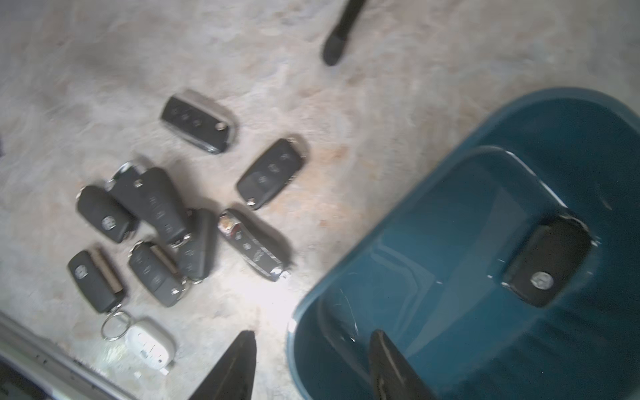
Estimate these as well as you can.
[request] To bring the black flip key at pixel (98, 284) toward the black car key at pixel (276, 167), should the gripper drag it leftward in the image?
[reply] No.
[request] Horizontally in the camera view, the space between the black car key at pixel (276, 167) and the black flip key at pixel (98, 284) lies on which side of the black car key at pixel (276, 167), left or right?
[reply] Left.
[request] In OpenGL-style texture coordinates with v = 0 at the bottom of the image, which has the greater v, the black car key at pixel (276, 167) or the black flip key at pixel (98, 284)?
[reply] The black car key.
